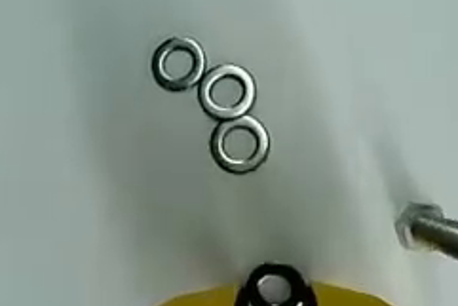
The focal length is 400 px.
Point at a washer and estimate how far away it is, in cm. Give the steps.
Location: (248, 122)
Edge pixels: (211, 145), (268, 145)
Apparent size = 268 - 211 = 57 px
Actual size ≈ 1.9 cm
Depth = focal length · actual size / apparent size = 400 · 1.9 / 57 = 13.3 cm
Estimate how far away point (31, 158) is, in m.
0.133
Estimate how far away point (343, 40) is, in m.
0.135
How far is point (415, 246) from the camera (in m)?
0.117
